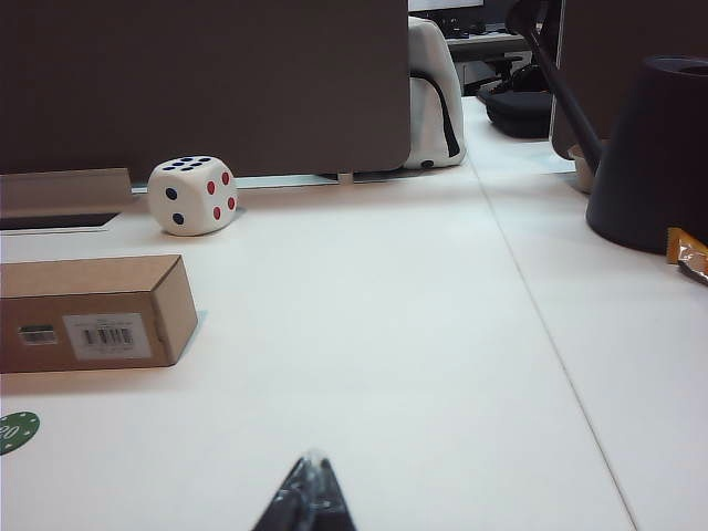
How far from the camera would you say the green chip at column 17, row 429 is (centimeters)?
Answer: 33.7
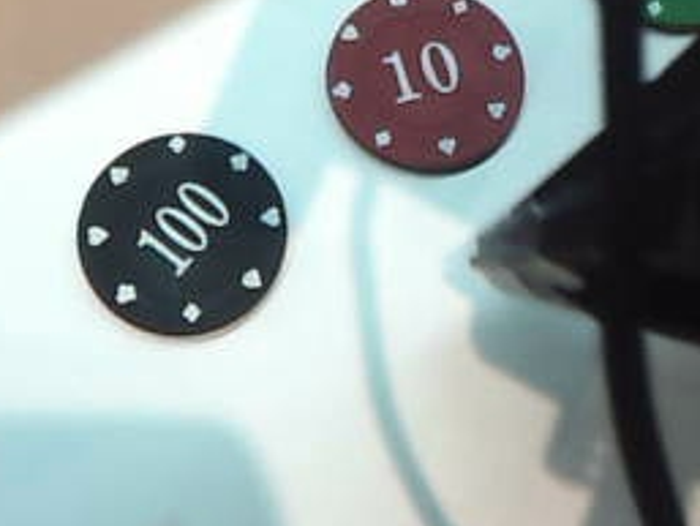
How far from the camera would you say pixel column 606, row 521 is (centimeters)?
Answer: 21.9
